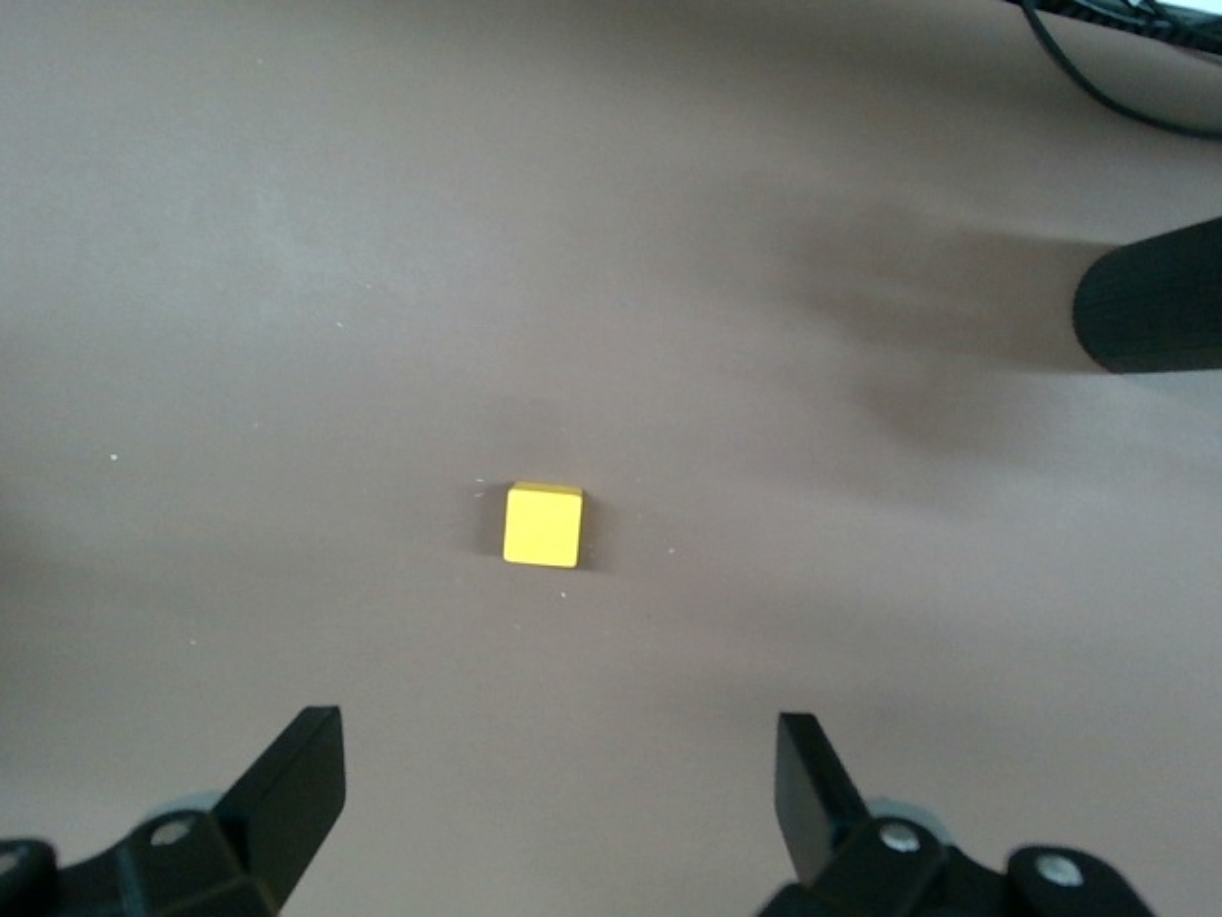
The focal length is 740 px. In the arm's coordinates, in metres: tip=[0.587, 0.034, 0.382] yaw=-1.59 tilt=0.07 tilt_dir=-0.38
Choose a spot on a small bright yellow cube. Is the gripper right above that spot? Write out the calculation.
Small bright yellow cube: at (541, 511)
Going straight down, the gripper lands at: (584, 513)
Gap right in the picture ~ -0.029 m
Gap up in the picture ~ 0.008 m
Picture right, in the arm's axes = (cos(yaw), sin(yaw)) = (cos(-1.59), sin(-1.59)) = (-0.019, -1.000)
Picture up, in the arm's axes = (-sin(yaw), cos(yaw)) = (1.000, -0.019)
Move = gap right * picture right + gap up * picture up = -0.029 * (-0.019, -1.000) + 0.008 * (1.000, -0.019) = (0.009, 0.029) m
Target = tip + move = (0.587, 0.034) + (0.009, 0.029) = (0.596, 0.063) m
Length of the move = sqrt(0.009**2 + 0.029**2) = 0.030 m
Lined up (within 0.02 m)? 0.030 >= 0.02, so no
